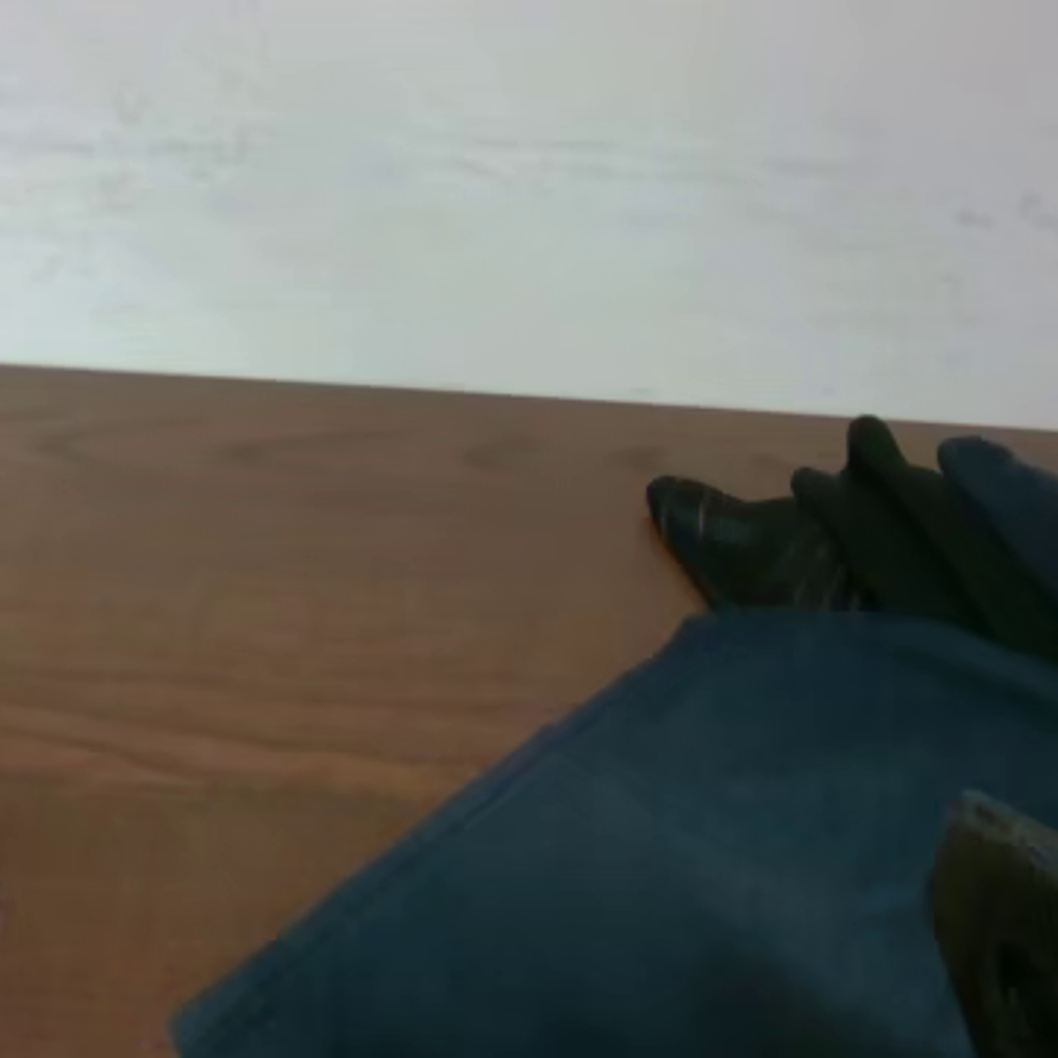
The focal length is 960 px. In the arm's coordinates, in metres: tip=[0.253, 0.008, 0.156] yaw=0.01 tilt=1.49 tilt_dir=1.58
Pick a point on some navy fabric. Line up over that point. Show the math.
Navy fabric: at (650, 900)
Where the gripper would land: below the image
Gap right in the image ≈ 0.060 m
Gap up in the image ≈ 0.126 m
Image right, in the arm's axes = (cos(yaw), sin(yaw)) = (cos(0.01), sin(0.01)) = (1.000, 0.010)
Image up, in the arm's axes = (-sin(yaw), cos(yaw)) = (-0.010, 1.000)
Move = gap right * image right + gap up * image up = 0.060 * (1.000, 0.010) + 0.126 * (-0.010, 1.000) = (0.059, 0.127) m
New position = tip + move = (0.253, 0.008) + (0.059, 0.127) = (0.312, 0.135) m
Distance to move = sqrt(0.059^2 + 0.127^2) = 0.140 m
Lined up to begin with (within 0.02 m)? 0.140 >= 0.02, so no
